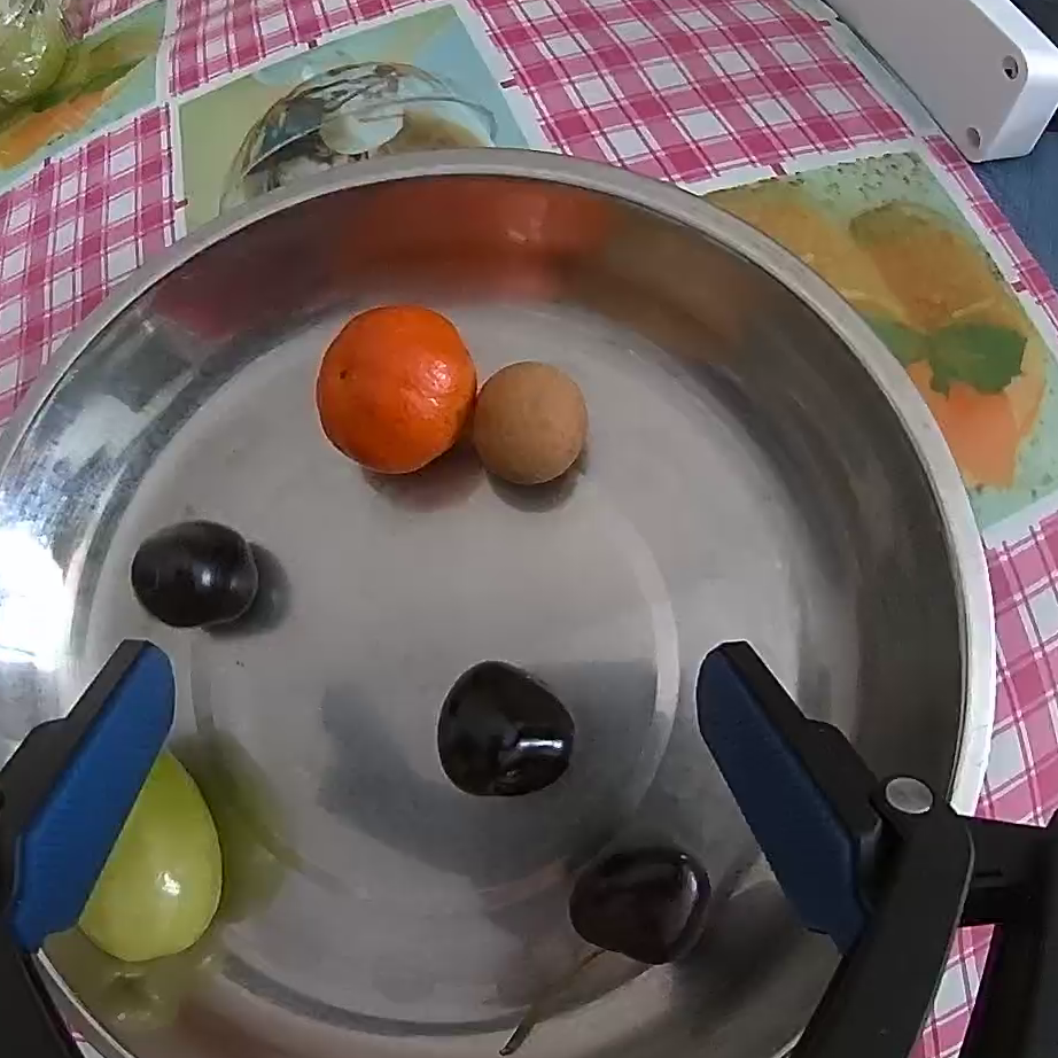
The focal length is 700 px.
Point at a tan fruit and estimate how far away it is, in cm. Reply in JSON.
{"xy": [529, 425], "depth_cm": 14.6}
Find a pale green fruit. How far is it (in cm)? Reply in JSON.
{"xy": [154, 872], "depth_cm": 11.7}
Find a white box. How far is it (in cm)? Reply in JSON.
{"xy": [940, 24], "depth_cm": 15.2}
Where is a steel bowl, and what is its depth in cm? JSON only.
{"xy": [722, 472], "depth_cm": 15.1}
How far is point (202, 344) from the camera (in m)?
0.179
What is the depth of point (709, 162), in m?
0.184
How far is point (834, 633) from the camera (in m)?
0.129
